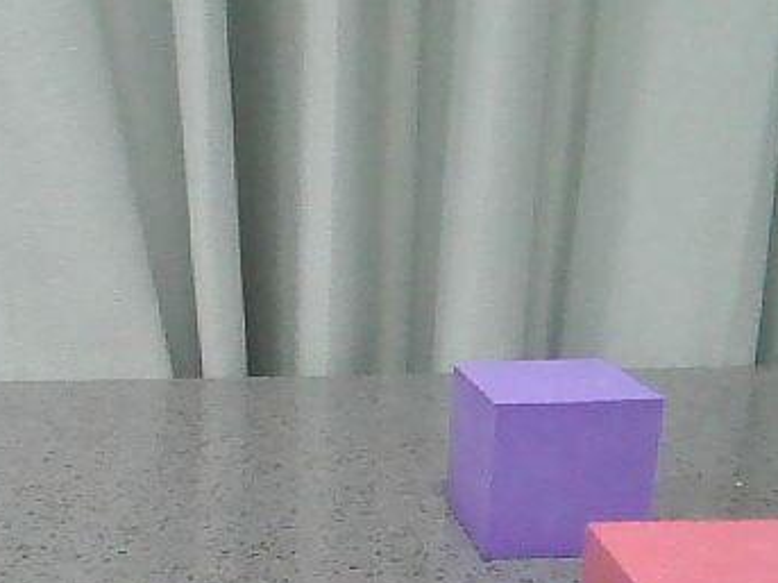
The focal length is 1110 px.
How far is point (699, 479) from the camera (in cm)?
48.6
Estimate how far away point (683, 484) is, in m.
0.480
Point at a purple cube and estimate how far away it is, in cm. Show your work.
Location: (554, 438)
Edges: (450, 458), (656, 458)
Size in pixels = 656 - 450 = 206 px
Real size ≈ 8.0 cm
Depth = focal length × real size / size in pixels = 1110 × 8.0 / 206 = 43.1 cm
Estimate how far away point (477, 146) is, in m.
0.625
